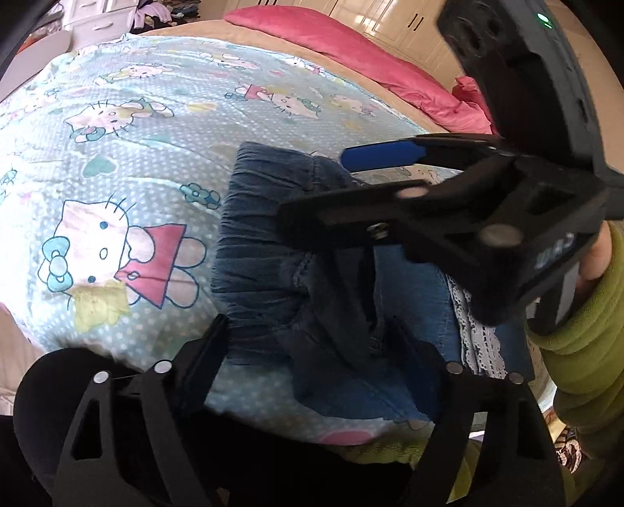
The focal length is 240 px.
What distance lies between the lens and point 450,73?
169.4cm

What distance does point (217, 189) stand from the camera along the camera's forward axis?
15.3cm

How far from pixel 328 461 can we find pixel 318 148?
27.5 cm

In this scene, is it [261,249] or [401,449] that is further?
[401,449]

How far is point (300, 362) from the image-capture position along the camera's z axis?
0.093 m

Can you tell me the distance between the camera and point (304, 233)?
0.268 ft

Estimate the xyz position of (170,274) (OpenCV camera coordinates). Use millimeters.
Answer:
(-74, 9, 112)

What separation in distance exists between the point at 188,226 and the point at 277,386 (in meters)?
0.104

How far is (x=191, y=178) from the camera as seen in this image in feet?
0.485

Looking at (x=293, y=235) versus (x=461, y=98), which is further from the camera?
(x=461, y=98)

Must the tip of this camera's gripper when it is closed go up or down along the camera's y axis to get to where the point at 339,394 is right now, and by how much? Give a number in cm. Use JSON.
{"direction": "down", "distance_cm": 2.6}

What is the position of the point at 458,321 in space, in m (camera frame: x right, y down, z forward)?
(0.119, 0.051, 0.160)

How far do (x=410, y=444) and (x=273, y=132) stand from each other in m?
0.303

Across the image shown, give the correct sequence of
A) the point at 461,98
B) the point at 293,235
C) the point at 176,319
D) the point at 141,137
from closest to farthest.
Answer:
the point at 293,235, the point at 176,319, the point at 141,137, the point at 461,98

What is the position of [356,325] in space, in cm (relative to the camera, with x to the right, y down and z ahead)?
(1.9, 2.7, 9.2)

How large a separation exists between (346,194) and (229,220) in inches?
1.81

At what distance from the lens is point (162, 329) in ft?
0.327

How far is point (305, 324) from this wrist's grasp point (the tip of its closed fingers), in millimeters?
40

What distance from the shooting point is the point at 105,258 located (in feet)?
0.328

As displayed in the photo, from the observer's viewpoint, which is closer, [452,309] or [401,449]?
[401,449]

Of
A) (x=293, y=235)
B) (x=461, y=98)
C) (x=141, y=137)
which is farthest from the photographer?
(x=461, y=98)

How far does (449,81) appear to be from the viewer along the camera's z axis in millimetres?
1776

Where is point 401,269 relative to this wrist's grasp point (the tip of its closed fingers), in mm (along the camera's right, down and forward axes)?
(67, -26, 35)

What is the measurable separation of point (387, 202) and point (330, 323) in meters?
0.050

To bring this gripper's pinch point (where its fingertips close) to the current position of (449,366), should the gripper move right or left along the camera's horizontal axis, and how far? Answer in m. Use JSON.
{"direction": "right", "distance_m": 0.052}

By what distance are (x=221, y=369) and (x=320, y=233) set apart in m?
0.084

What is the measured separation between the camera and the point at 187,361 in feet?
0.238
